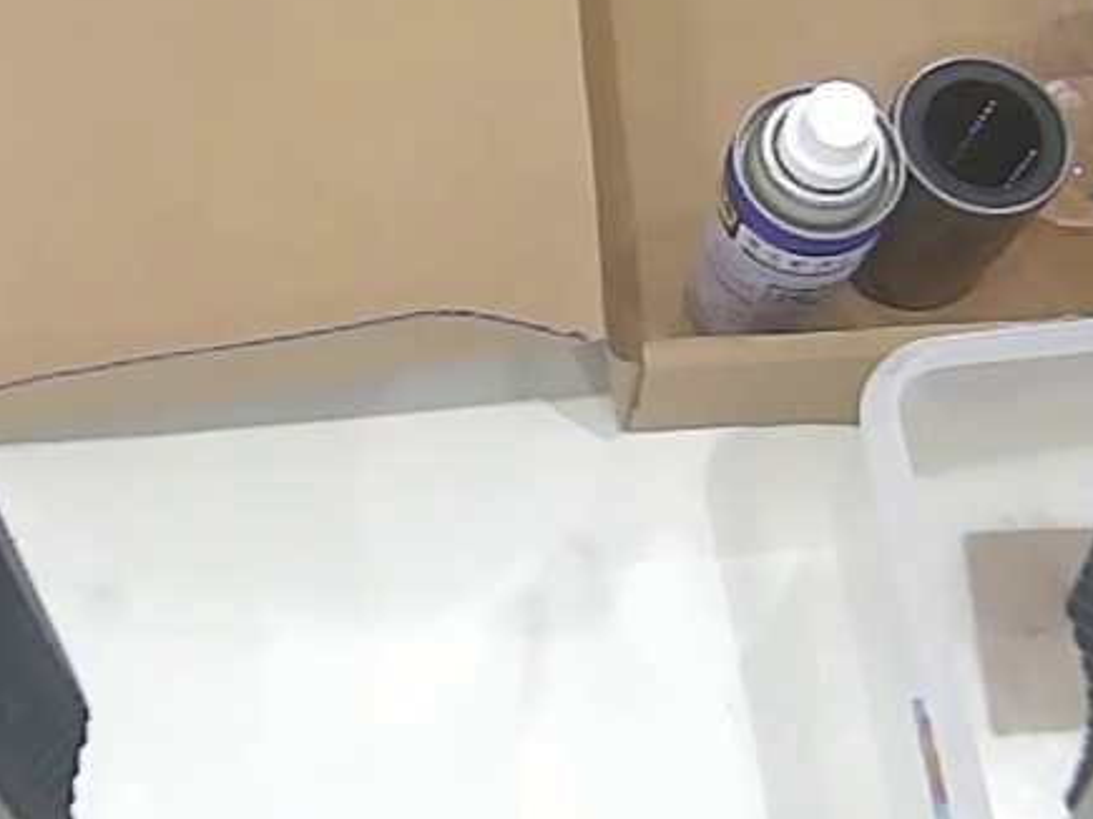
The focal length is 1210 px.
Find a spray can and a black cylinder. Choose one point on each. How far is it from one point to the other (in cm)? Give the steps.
Spray can: at (817, 157), depth ≈ 28.9 cm
Black cylinder: at (986, 146), depth ≈ 34.0 cm
Gap in the image plane ≈ 6.1 cm
Depth gap = 34.0 - 28.9 = 5.1 cm
Distance = √(gap in the image plane² + depth gap²) = √(6.1² + 5.1²) = 8.0 cm
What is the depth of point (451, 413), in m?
0.375
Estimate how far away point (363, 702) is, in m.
0.346
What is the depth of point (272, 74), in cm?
36.9
